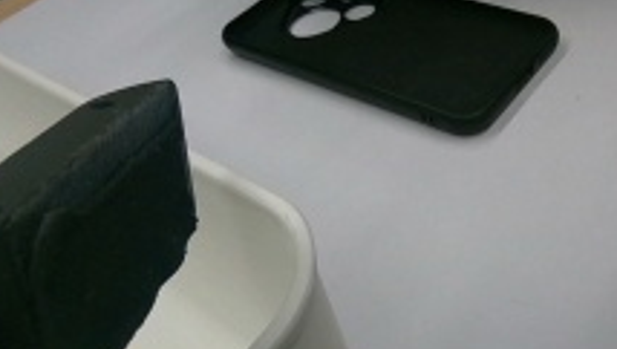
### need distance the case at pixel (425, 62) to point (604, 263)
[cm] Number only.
13.3

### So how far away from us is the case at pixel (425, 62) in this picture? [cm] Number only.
28.5

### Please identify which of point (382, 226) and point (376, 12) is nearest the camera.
point (382, 226)

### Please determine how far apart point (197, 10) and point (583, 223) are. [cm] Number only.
27.8

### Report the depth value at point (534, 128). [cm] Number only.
23.8

